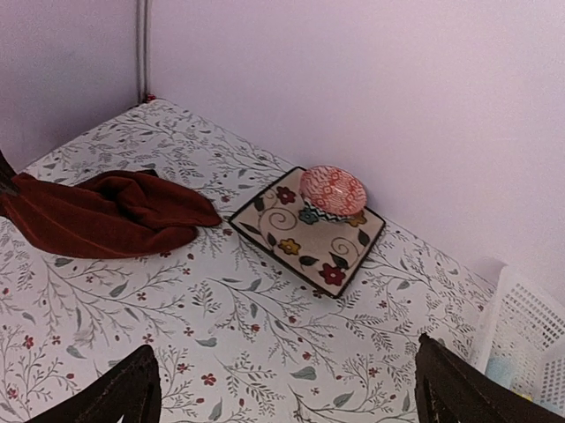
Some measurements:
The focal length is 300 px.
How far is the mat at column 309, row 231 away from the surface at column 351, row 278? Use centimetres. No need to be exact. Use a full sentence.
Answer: Going straight from the mat at column 309, row 231 to the surface at column 351, row 278 covers 11 cm.
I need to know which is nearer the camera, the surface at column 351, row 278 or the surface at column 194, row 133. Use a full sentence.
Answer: From the camera's viewpoint, the closer of the surface at column 351, row 278 and the surface at column 194, row 133 is the surface at column 351, row 278.
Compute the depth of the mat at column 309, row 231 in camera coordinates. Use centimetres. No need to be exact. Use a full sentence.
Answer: The mat at column 309, row 231 sits 50 cm from the camera.
